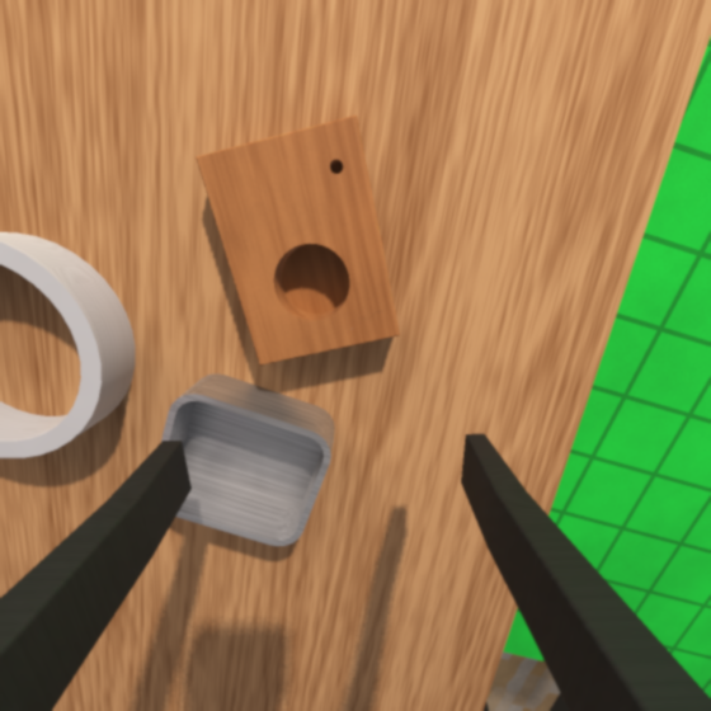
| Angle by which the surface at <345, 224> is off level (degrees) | 0 |
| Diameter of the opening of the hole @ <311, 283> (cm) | 2.9 |
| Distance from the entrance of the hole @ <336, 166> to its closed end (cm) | 0.6 |
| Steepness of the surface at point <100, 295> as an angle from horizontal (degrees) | 90 |
